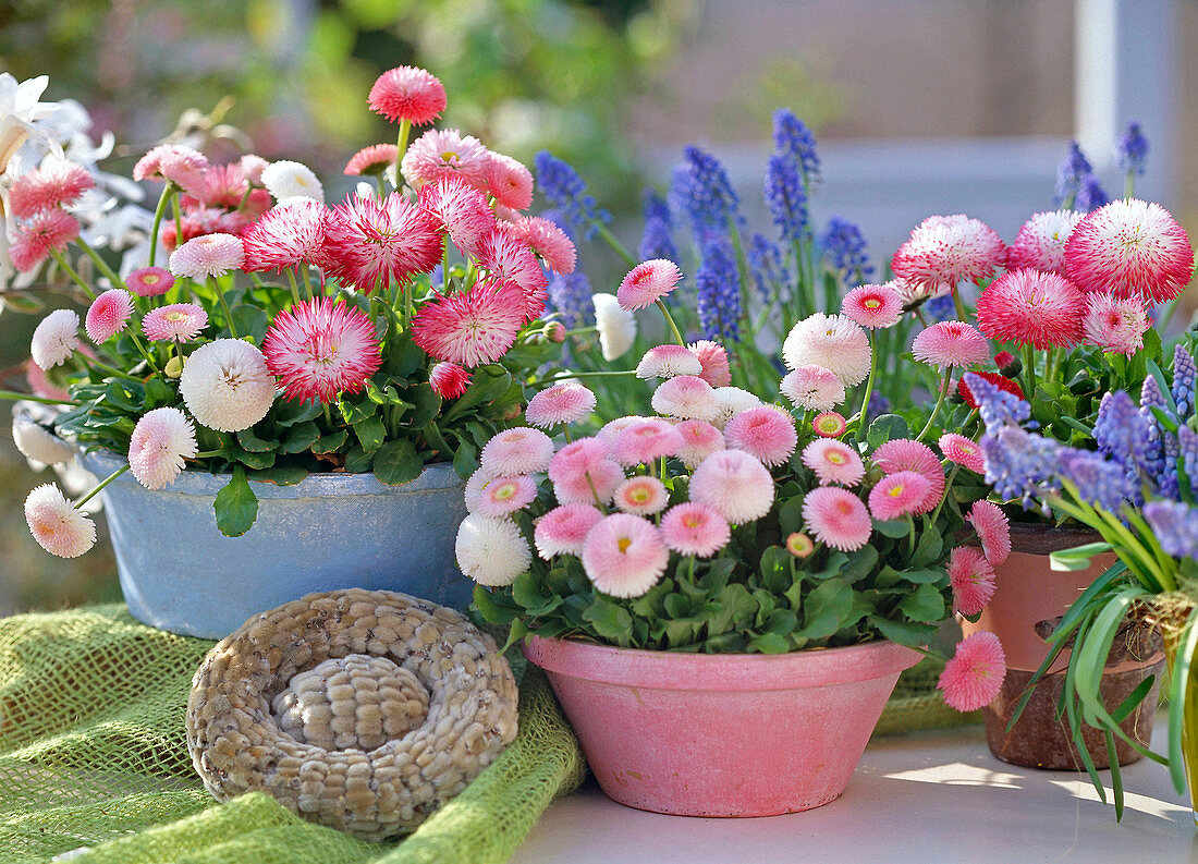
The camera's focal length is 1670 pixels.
More than 200 cm between the camera and the rim of pink bowl at (718, 665)? Write 1 for yes and 0 for no. 0
Is the weathered clay pot at (1030, 649) nearer than 200 cm to the camera or not? Write 1 for yes and 0 for no. 1
How far away does the blue-grey bowl planter at (280, 545) sit from the point where this was shot? (Unit: centimeters) Tell me briefly. Estimated at 101.3 cm.
whether the spot at pixel (801, 738) is farther from the viewer than the spot at pixel (130, 657)
Write 1 for yes and 0 for no. 0
How far off is the pink ceramic bowl planter at (722, 720) from whoever took this picture? (Unit: centimeters) Tell me briefly. 92.0 cm.
